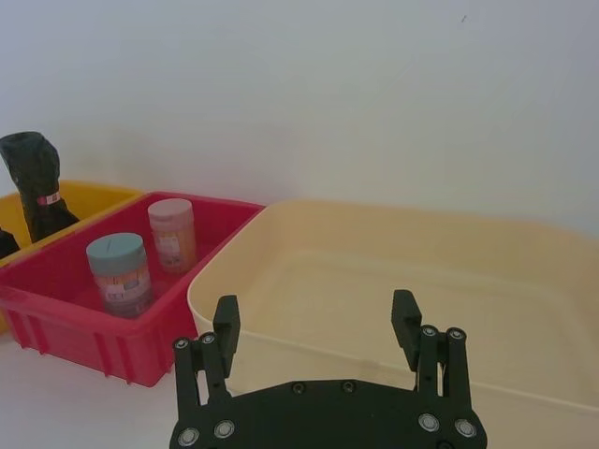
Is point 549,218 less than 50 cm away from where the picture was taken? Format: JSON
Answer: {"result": true}
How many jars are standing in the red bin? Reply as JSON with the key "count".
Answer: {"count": 2}
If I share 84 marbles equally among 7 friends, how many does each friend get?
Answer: Each friend gets 12 marbles.
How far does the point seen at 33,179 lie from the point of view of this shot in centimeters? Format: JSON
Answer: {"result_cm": 41.3}
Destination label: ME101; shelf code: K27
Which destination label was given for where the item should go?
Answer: The destination label is ME101.
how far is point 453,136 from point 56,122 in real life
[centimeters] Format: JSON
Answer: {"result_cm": 54.3}
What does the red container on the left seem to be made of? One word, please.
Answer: Plastic
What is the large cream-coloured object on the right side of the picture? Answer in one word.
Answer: Bin
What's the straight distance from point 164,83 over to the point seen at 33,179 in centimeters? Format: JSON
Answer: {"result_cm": 18.9}
